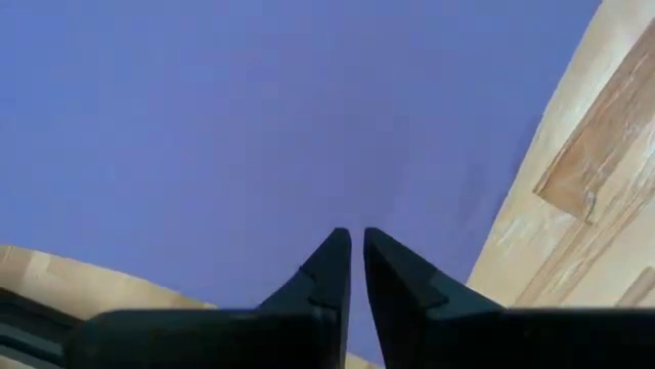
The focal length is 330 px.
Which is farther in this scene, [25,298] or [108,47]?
[25,298]

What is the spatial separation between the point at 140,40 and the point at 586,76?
226mm

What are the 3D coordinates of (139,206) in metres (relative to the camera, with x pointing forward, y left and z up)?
(0.176, 0.102, -0.010)

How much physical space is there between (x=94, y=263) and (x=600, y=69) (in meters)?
0.29

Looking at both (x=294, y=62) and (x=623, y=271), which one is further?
(x=623, y=271)

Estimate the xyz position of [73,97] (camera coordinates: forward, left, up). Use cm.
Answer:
(16.4, 12.9, 4.5)

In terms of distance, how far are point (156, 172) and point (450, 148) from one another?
155 mm

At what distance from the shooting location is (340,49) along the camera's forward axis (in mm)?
163

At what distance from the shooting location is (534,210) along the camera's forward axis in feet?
0.62

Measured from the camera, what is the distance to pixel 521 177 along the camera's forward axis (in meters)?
0.18

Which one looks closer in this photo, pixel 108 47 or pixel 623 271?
pixel 108 47

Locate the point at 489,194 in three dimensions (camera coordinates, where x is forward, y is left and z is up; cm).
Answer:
(18.3, -8.9, -0.3)

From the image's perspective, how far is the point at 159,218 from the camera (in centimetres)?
17.8

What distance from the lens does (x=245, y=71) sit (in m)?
0.16

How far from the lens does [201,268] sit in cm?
18.7

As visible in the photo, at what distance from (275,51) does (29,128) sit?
13.2 cm

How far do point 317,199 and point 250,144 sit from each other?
0.149ft

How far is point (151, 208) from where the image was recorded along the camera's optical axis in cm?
17.7

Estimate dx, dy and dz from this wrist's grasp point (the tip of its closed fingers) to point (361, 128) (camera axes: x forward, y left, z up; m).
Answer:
(0.061, -0.006, 0.050)

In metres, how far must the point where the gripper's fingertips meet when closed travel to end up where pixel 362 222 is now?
0.07

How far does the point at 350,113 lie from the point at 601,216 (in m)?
0.16

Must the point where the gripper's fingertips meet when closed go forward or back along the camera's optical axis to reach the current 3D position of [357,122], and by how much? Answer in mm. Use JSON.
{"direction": "forward", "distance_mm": 60}

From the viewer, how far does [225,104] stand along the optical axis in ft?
0.54

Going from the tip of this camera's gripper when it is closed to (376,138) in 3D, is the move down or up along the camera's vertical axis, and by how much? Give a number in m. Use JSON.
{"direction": "up", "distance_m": 0.045}

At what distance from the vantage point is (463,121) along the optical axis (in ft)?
0.57
